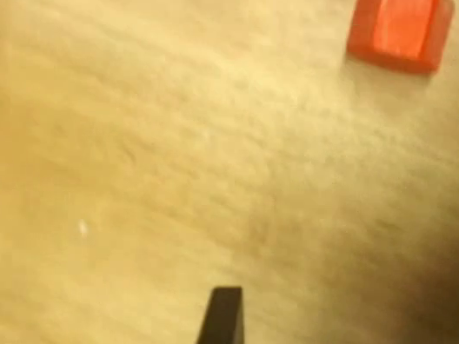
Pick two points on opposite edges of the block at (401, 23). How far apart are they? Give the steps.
True size ≈ 3.9 cm
Edges: (353, 12), (447, 35)
Size in pixels = sqrt((447 - 353)^2 + (35 - 12)^2) = 97 px
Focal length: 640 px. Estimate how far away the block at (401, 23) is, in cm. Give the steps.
Distance from the camera = focal length * true size / size in pixels = 640 * 3.9 / 97 = 25.7 cm
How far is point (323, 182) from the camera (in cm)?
29.0
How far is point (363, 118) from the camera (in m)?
0.29
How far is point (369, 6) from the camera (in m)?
0.25
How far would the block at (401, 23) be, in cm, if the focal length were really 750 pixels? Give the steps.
Distance from the camera = focal length * true size / size in pixels = 750 * 3.9 / 97 = 30.2 cm
